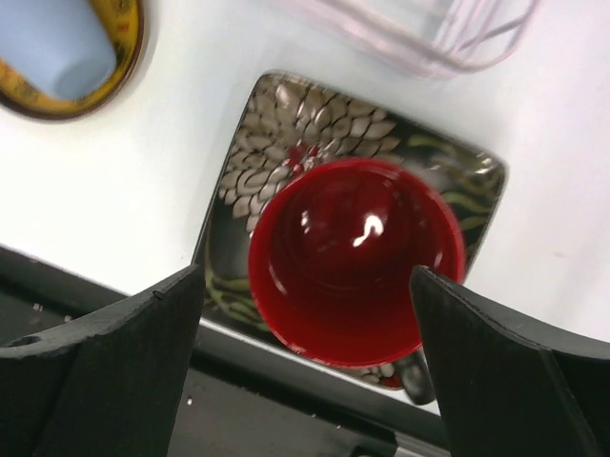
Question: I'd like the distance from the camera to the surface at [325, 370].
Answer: 317 millimetres

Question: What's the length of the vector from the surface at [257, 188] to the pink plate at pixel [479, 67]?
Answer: not found

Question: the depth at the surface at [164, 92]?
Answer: 289 millimetres

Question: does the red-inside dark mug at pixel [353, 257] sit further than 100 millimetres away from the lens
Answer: yep

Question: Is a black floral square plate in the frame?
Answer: yep

